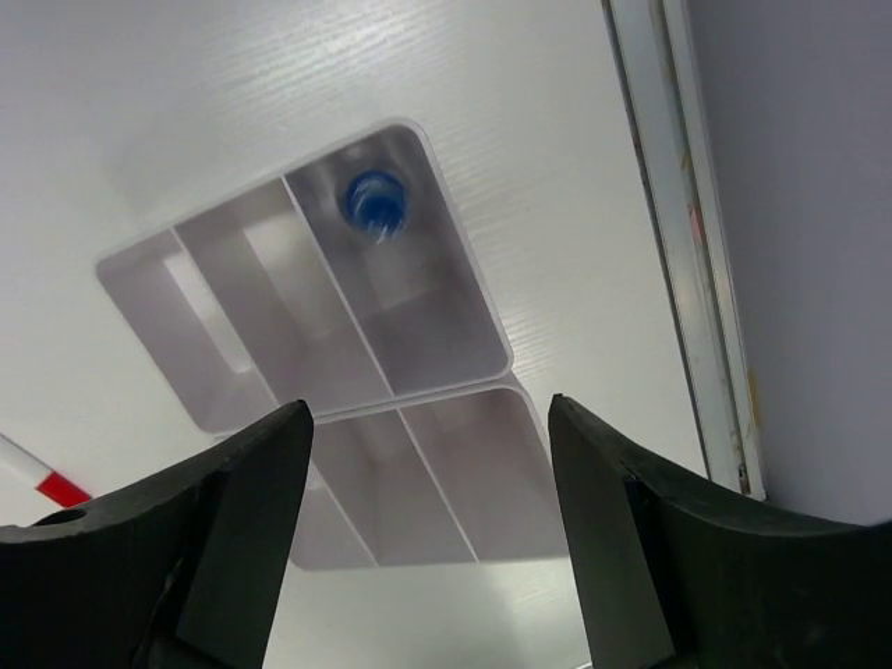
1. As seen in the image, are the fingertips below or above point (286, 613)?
Above
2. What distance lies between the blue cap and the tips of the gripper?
76mm
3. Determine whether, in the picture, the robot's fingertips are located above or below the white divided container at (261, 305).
Below
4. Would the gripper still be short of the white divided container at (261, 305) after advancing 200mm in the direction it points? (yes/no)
No
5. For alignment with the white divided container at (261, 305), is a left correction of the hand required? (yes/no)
Yes
